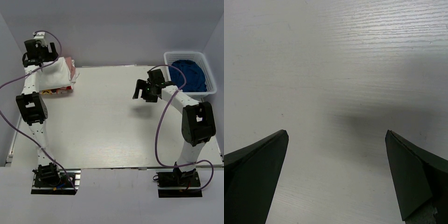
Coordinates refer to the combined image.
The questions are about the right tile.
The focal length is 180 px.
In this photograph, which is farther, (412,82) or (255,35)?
(255,35)

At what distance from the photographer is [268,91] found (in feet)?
0.851

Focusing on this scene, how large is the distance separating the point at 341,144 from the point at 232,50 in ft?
0.661

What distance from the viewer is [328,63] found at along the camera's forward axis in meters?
0.212

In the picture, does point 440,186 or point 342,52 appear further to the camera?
point 342,52

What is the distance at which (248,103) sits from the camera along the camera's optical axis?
282 millimetres

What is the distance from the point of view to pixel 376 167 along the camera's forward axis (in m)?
0.229

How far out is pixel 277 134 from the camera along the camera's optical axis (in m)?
0.133

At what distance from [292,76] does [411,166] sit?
18.8cm

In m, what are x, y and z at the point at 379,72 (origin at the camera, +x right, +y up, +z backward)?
(0.046, 0.042, -0.192)

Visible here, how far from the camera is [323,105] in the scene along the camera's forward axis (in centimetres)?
23.1

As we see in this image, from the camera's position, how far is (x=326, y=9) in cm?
19.4

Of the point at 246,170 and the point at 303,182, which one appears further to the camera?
the point at 303,182

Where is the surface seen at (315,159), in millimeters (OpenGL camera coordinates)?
(-29, -67, -263)

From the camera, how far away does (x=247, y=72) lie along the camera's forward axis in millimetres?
264

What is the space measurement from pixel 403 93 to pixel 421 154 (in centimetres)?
10.9

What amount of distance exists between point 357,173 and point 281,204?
0.568 ft
